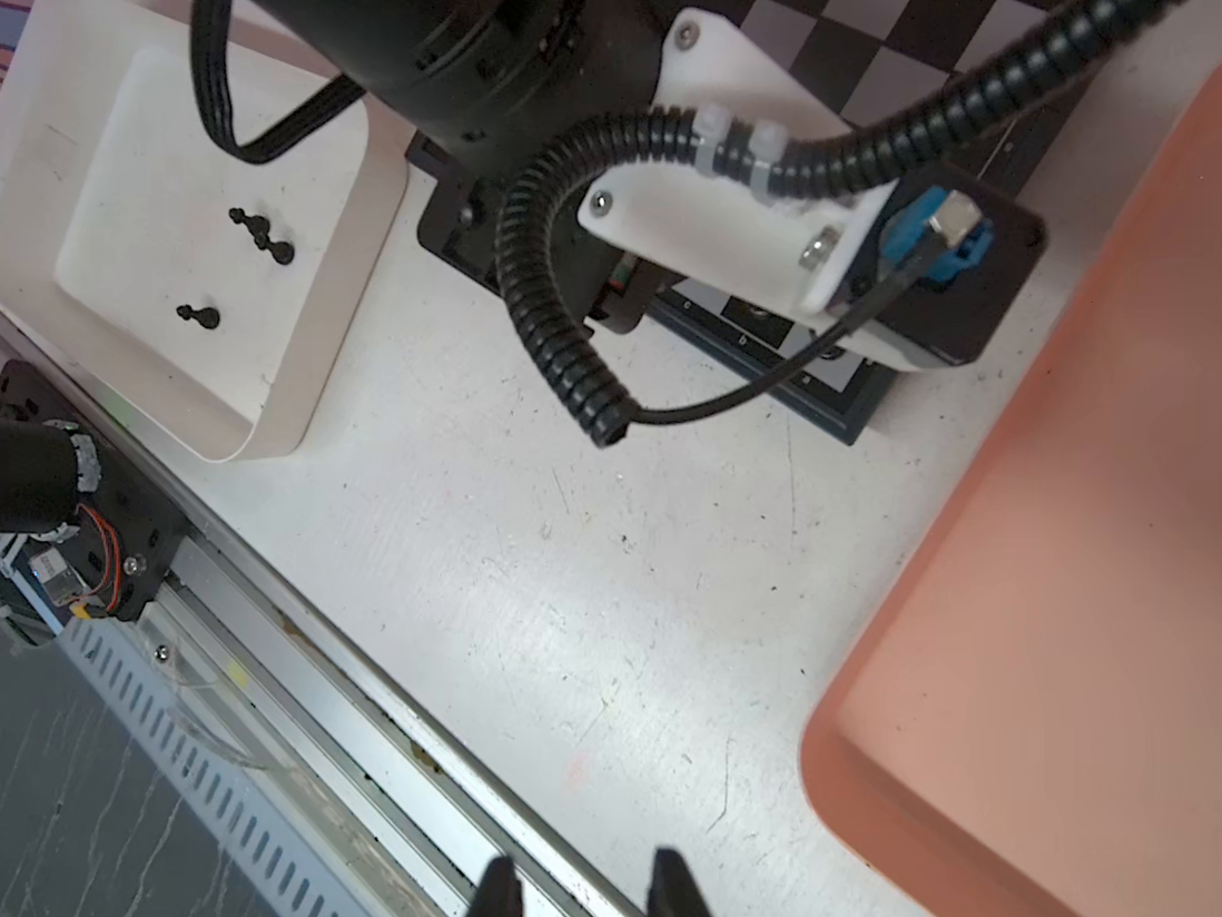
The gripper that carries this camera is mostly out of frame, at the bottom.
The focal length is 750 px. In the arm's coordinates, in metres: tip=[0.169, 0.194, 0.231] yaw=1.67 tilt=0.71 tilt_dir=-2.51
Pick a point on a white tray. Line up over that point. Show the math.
White tray: pixel (286, 405)
Spot straight below the gripper: (795, 676)
Gap right in the picture ≈ -0.241 m
Gap up in the picture ≈ 0.118 m
Picture right, in the arm's axes = (cos(yaw), sin(yaw)) = (cos(1.67), sin(1.67)) = (-0.099, 0.995)
Picture up, in the arm's axes = (-sin(yaw), cos(yaw)) = (-0.995, -0.099)
Move = gap right · picture right + gap up · picture up = -0.241 · (-0.099, 0.995) + 0.118 · (-0.995, -0.099) = (-0.094, -0.251) m
Target = tip + move = (0.169, 0.194) + (-0.094, -0.251) = (0.075, -0.057) m
Distance to move = √((-0.094)² + (-0.251)²) = 0.268 m
Lined up before the move (within 0.02 m)? 0.268 ≥ 0.02, so no
